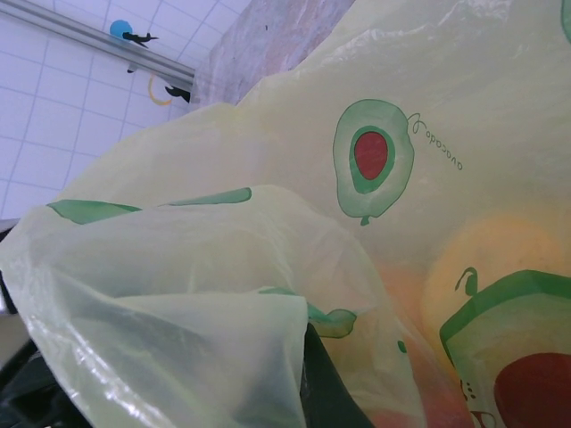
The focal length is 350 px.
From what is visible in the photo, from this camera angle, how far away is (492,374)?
0.156 m

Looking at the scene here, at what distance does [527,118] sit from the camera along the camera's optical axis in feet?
0.570

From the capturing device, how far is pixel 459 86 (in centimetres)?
20.5

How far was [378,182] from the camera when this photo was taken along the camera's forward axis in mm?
235

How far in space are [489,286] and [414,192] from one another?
7.2cm

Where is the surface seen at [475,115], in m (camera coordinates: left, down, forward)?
(-0.105, -0.055, 0.194)

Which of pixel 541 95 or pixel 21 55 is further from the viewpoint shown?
pixel 21 55

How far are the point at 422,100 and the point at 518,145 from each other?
6.7 centimetres

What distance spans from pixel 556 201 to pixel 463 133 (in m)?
0.062

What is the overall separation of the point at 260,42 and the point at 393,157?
354mm

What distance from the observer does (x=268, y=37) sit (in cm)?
47.4

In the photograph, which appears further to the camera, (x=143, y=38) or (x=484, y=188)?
(x=143, y=38)

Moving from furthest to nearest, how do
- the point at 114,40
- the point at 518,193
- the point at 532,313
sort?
the point at 114,40, the point at 518,193, the point at 532,313

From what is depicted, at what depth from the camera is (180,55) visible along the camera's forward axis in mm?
776

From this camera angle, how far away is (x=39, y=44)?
2.252 feet

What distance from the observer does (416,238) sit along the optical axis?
0.208 meters

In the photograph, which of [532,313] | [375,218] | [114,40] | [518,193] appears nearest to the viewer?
[532,313]

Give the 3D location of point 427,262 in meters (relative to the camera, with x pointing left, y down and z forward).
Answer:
(-0.080, 0.028, 0.200)

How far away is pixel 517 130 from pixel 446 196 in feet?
0.157

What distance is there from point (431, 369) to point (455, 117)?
140mm

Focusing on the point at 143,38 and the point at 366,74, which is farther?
the point at 143,38

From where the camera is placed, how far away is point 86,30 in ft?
2.329

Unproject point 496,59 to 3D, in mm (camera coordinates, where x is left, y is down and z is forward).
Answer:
(-116, -87, 193)
